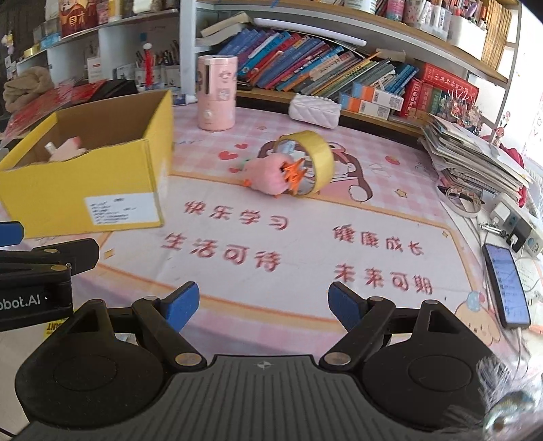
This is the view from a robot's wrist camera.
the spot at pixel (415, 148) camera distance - 0.60 meters.
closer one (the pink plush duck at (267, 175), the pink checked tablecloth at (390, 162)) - The pink plush duck.
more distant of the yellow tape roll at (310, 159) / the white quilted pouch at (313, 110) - The white quilted pouch.
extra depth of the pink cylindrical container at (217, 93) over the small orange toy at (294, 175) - 0.13 meters.
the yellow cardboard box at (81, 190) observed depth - 0.23 meters.
